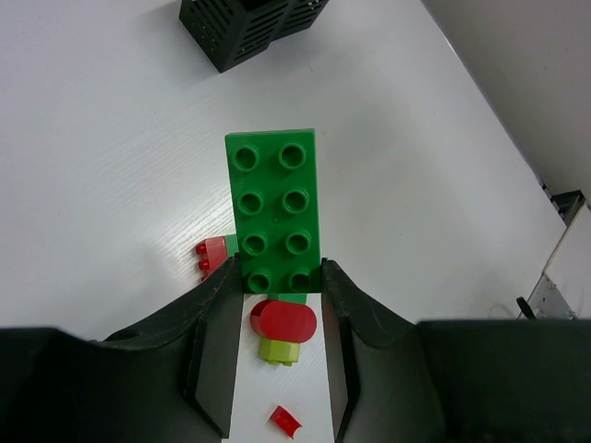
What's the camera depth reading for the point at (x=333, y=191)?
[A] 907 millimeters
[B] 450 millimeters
[B] 450 millimeters
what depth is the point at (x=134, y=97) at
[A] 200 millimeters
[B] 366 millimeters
[B] 366 millimeters
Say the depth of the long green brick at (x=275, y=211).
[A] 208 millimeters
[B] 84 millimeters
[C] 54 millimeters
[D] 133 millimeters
[D] 133 millimeters
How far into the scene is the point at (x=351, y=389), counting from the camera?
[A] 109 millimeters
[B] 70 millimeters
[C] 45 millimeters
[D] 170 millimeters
[B] 70 millimeters
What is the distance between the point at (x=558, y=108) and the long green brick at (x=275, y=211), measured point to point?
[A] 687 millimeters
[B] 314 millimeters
[A] 687 millimeters
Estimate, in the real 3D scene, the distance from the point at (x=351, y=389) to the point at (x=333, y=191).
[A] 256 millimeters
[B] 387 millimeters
[B] 387 millimeters
